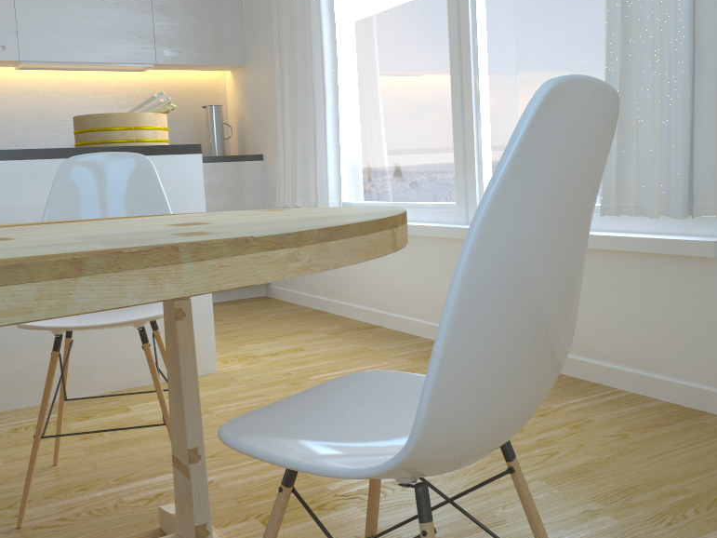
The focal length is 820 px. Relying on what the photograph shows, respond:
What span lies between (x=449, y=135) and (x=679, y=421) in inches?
69.0

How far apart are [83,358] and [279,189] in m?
2.10

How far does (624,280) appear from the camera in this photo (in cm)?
281

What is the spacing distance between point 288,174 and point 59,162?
74.0 inches

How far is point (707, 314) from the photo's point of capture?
2526 mm

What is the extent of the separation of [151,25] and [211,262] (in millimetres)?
4541

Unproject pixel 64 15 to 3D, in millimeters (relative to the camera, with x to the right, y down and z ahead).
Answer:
(-1756, -1517, 4948)

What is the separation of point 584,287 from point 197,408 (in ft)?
5.93

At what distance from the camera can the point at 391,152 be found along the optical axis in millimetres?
4212

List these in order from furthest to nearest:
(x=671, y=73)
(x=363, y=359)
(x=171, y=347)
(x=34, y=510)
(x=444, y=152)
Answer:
(x=444, y=152), (x=363, y=359), (x=671, y=73), (x=34, y=510), (x=171, y=347)

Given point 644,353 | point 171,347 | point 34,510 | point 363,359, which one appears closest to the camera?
point 171,347

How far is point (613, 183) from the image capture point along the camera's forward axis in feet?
8.80

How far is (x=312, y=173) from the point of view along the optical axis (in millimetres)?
4556

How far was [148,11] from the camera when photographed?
518cm

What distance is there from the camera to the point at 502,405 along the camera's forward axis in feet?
3.13

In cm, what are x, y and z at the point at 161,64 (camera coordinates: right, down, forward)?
(-126, -131, 528)

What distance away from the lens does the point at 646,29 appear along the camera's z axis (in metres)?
2.48

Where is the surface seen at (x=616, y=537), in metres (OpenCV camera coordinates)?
(0.55, 0.57, 1.76)

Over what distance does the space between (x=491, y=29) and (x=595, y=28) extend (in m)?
0.60

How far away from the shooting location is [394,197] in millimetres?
4226

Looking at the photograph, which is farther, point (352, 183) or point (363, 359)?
point (352, 183)

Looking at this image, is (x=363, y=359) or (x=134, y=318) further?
(x=363, y=359)

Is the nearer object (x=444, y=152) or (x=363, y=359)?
(x=363, y=359)
